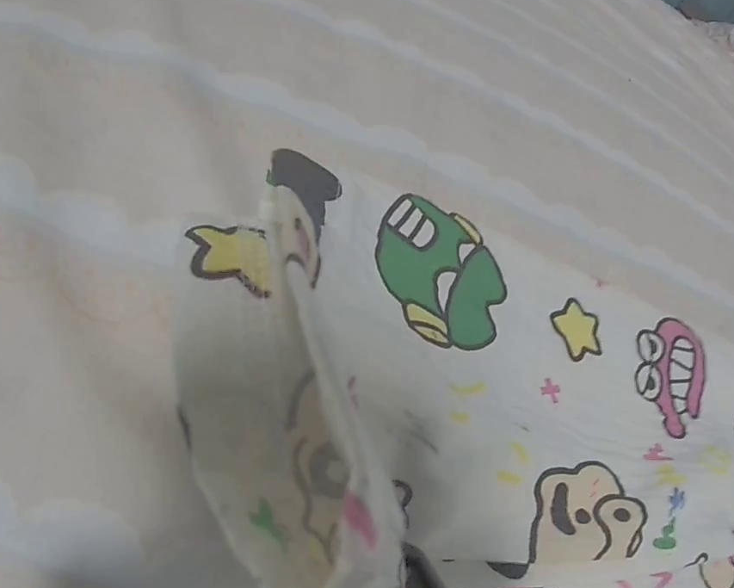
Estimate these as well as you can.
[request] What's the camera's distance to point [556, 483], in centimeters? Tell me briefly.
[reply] Point [556, 483] has a depth from the camera of 11.2 cm.
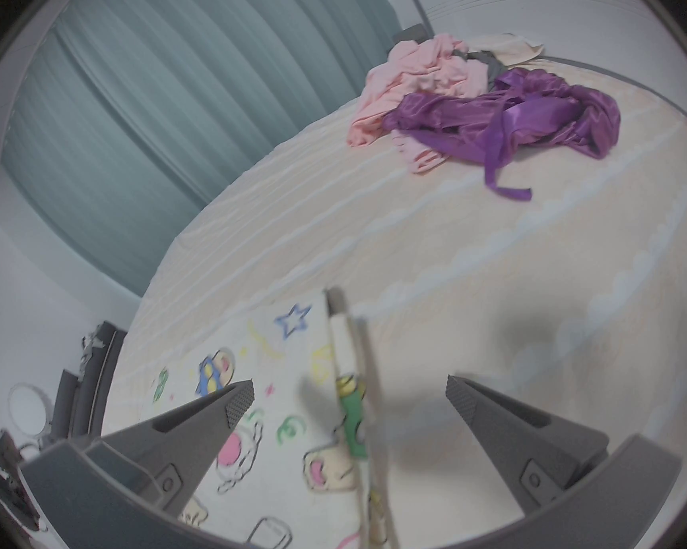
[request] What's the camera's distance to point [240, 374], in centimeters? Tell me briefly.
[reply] Point [240, 374] has a depth from the camera of 12.4 cm.
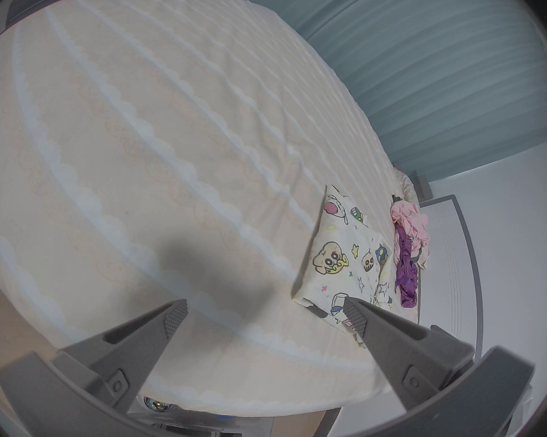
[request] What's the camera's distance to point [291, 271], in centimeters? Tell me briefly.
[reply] Point [291, 271] has a depth from the camera of 18.8 cm.
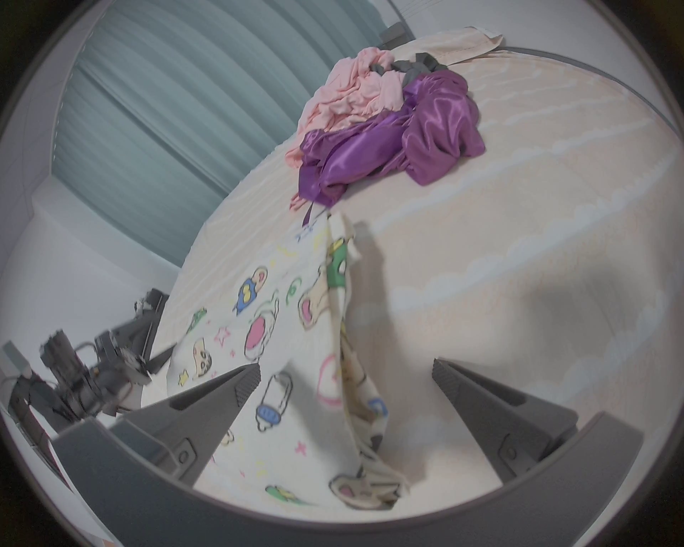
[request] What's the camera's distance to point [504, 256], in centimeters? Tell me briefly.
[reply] Point [504, 256] has a depth from the camera of 8.9 cm.
